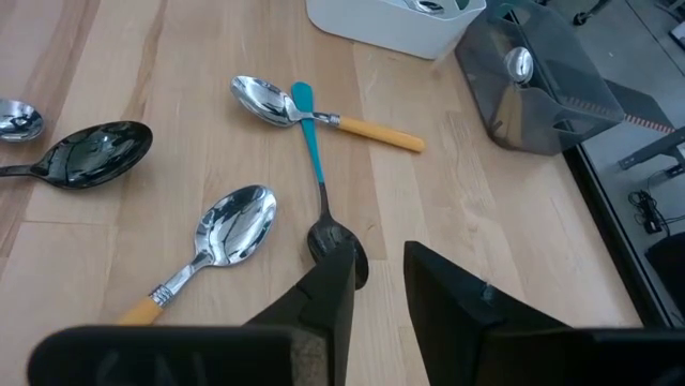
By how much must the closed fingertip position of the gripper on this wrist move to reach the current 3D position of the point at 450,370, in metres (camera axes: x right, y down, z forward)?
(0.011, 0.018, -0.037)

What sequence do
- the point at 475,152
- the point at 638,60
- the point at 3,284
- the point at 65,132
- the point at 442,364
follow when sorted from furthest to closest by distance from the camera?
the point at 638,60 → the point at 475,152 → the point at 65,132 → the point at 3,284 → the point at 442,364

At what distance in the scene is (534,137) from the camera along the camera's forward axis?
39.6 cm

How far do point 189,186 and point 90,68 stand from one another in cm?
11.9

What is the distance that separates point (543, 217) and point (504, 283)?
4.60 inches

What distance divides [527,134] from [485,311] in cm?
38.4

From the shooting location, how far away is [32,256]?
0.618 ft

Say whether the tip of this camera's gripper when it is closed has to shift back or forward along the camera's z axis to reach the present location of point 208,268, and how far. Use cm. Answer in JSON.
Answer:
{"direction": "forward", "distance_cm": 11.2}

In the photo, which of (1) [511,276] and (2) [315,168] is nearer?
(2) [315,168]

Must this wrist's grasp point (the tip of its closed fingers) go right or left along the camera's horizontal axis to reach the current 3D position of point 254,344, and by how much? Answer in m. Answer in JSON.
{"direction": "left", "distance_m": 0.020}

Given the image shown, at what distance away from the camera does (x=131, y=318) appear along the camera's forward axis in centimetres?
18.5

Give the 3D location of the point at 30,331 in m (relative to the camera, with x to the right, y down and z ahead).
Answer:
(-0.159, 0.069, 0.174)

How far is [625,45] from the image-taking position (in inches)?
135.49

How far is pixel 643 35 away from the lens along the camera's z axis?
12.526 ft

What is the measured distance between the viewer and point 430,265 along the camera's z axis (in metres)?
0.086

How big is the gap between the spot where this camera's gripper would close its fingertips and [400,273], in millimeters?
176

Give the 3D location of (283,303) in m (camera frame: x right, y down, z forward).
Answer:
(-0.012, 0.021, 0.066)

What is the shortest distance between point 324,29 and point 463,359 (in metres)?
0.383

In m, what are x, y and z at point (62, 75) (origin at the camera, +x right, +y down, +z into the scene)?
(-0.199, -0.084, 0.243)

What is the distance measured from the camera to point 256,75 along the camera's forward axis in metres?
0.315

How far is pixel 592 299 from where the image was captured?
35.1cm

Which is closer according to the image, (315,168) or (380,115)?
(315,168)

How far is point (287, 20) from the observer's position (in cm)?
36.8

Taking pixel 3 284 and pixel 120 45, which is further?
pixel 120 45

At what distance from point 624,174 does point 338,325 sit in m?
2.894

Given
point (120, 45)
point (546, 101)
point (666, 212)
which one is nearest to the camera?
point (120, 45)

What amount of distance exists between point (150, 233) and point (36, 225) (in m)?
0.058
